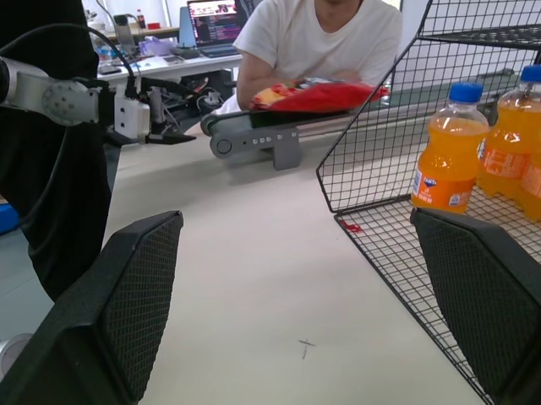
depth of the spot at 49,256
83.1 cm

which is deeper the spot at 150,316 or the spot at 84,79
the spot at 84,79

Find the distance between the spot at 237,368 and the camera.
26.1 cm

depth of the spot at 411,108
57.2 cm

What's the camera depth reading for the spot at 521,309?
6.0 cm

